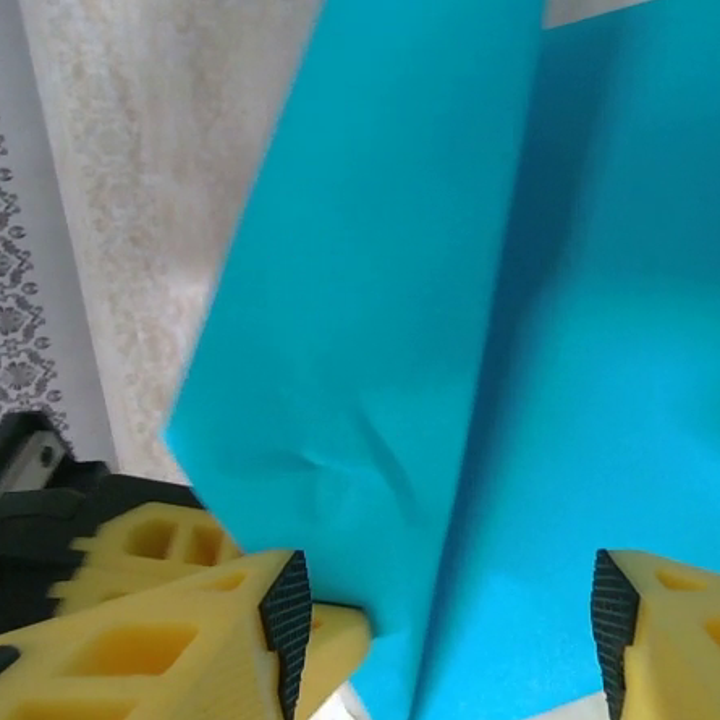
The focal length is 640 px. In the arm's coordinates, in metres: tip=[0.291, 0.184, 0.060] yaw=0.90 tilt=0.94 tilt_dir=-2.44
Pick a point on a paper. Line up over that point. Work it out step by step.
Paper: at (644, 418)
Going straight down, the gripper lands at: (654, 480)
Gap right in the image: about -0.003 m
Gap up in the image: about 0.012 m
Image right, in the arm's axes = (cos(yaw), sin(yaw)) = (cos(0.90), sin(0.90)) = (0.622, 0.783)
Image up, in the arm's axes = (-sin(yaw), cos(yaw)) = (-0.783, 0.622)
Move = gap right * image right + gap up * image up = -0.003 * (0.622, 0.783) + 0.012 * (-0.783, 0.622) = (-0.011, 0.005) m
New position = tip + move = (0.291, 0.184) + (-0.011, 0.005) = (0.280, 0.189) m
Length of the move = sqrt((-0.011)^2 + 0.005^2) = 0.012 m
Already lined up (within 0.02 m)? 0.012 < 0.02, so yes
